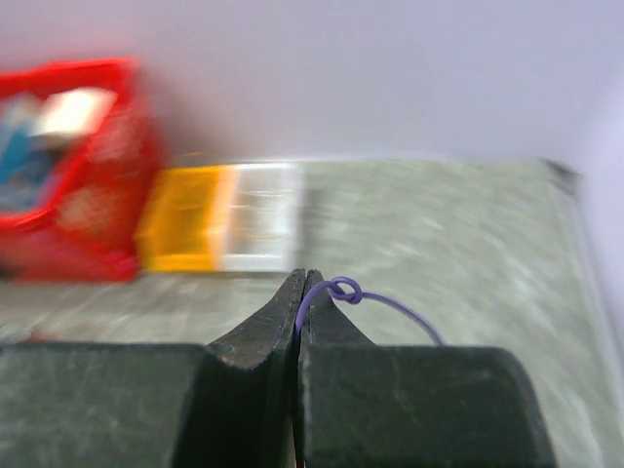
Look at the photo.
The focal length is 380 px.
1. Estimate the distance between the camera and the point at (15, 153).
0.575m
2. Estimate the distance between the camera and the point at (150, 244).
0.621m
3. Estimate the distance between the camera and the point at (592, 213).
0.609m
